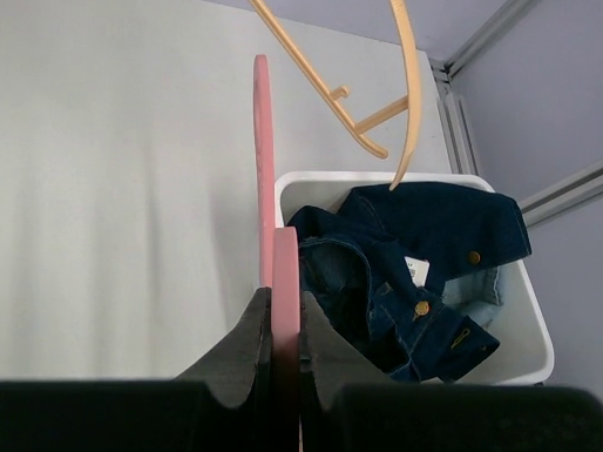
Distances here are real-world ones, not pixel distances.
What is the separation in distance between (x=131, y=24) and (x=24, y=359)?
505 millimetres

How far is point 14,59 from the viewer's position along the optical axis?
0.60 meters

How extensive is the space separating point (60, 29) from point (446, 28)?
71.7 cm

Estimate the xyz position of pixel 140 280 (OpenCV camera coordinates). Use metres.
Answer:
(-0.198, 0.066, 0.555)

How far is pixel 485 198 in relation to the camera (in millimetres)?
595

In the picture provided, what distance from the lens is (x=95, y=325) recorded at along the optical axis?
1.686 ft

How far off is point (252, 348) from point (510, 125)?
36.21 inches

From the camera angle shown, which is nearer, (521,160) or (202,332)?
(202,332)

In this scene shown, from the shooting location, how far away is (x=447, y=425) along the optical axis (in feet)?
0.11

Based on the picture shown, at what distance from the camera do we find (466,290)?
61.9 centimetres

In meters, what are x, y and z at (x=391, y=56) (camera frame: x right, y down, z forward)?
(0.183, -0.344, 0.949)

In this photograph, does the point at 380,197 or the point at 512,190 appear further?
the point at 512,190

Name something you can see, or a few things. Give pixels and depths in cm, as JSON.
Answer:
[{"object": "bin", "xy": [528, 348], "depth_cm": 57.3}]

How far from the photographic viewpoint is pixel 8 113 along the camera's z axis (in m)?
0.57

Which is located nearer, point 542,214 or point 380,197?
point 380,197

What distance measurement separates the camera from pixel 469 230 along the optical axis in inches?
23.45

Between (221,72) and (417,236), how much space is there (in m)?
0.41

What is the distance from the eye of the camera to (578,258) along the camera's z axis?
73.4 cm
